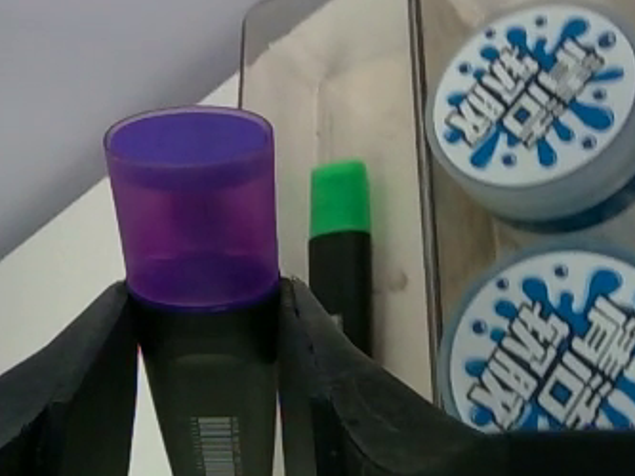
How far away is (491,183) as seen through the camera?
0.218 metres

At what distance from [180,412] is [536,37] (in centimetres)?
15.5

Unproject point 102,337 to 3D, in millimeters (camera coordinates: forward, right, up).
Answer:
(108, -32, -15)

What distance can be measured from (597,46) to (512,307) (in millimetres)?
77

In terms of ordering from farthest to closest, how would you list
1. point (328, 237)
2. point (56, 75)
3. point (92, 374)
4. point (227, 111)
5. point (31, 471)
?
point (56, 75) > point (328, 237) > point (227, 111) > point (92, 374) > point (31, 471)

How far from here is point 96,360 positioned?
9.9 cm

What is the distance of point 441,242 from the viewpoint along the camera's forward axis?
9.32 inches

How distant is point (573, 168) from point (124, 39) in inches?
10.32

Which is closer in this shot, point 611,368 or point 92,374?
point 92,374

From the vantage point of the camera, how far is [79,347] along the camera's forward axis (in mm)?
104

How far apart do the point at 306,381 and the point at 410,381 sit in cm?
19.8

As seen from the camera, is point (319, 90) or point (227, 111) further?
point (319, 90)

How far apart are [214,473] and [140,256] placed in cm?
5.0

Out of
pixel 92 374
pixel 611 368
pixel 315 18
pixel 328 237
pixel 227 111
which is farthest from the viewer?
pixel 315 18

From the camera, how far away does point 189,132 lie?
119 millimetres

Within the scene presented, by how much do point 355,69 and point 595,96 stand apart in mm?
161

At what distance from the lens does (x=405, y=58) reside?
1.118 ft

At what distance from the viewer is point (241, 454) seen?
0.474 ft

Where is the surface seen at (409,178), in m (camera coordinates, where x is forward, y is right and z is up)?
(0.318, 0.037, 0.025)

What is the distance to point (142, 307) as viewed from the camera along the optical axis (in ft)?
0.413

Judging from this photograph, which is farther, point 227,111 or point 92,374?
point 227,111

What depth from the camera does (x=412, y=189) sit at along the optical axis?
315 mm

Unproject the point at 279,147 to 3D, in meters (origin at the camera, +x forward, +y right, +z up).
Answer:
(0.328, -0.017, 0.040)
